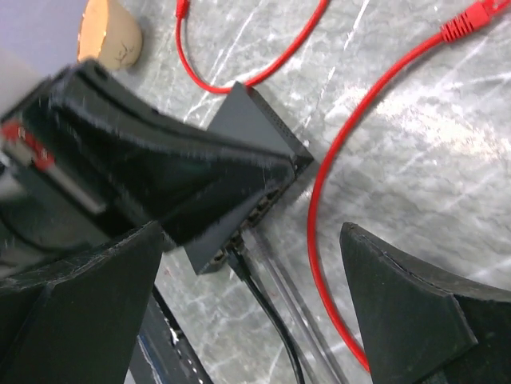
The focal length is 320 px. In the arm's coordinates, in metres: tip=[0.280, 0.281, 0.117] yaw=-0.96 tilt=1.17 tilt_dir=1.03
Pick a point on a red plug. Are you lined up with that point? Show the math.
Red plug: pixel (477, 15)
Going straight down, the gripper lands at: (355, 229)
Offset right in the image ≈ 0.084 m
Offset up in the image ≈ 0.116 m
Image right, in the arm's axes = (cos(yaw), sin(yaw)) = (cos(-0.96), sin(-0.96)) = (0.574, -0.819)
Image up, in the arm's axes = (-sin(yaw), cos(yaw)) = (0.819, 0.574)
Move = offset right · image right + offset up · image up = 0.084 · (0.574, -0.819) + 0.116 · (0.819, 0.574) = (0.143, -0.002) m
Goal = tip + move = (0.280, 0.281) + (0.143, -0.002) = (0.423, 0.279) m
Length of the move = √(0.143² + (-0.002)²) = 0.143 m
Lined up (within 0.02 m)? 0.143 ≥ 0.02, so no
